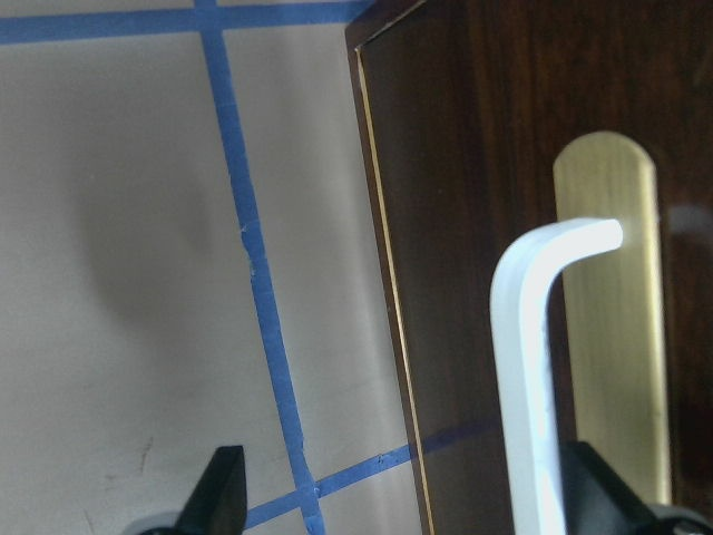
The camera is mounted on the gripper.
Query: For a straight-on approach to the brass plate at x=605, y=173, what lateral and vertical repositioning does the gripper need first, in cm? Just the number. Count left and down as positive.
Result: [-5.0, -8.5]
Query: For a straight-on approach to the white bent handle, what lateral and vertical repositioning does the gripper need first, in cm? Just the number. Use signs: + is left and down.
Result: [-2.8, -6.3]
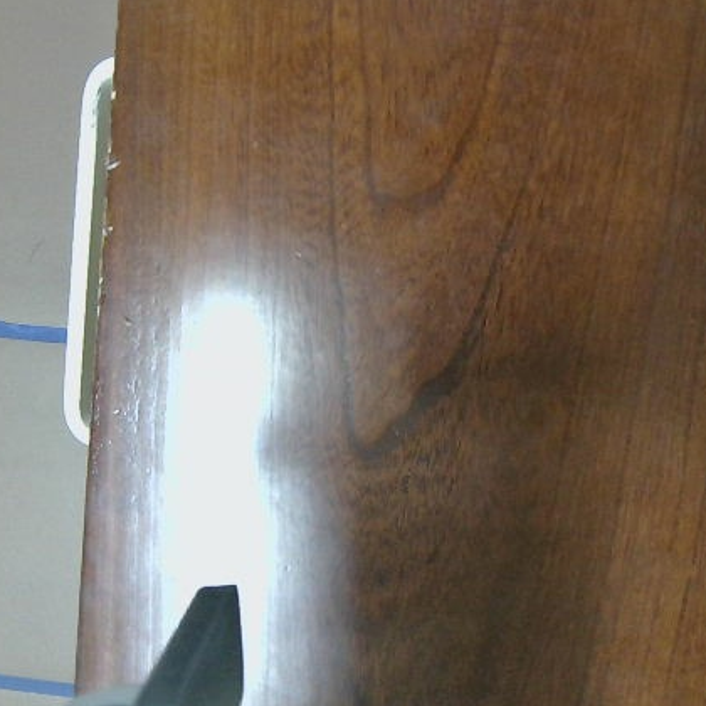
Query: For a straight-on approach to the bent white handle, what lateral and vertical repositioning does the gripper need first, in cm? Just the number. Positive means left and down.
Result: [21.6, -3.5]
